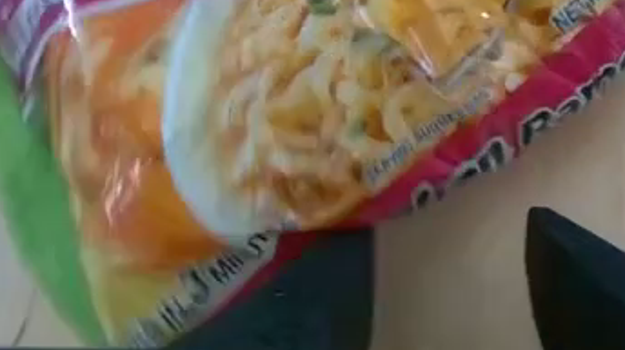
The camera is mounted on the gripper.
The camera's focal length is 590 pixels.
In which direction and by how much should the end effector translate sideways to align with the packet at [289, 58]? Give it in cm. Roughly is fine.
3 centimeters left
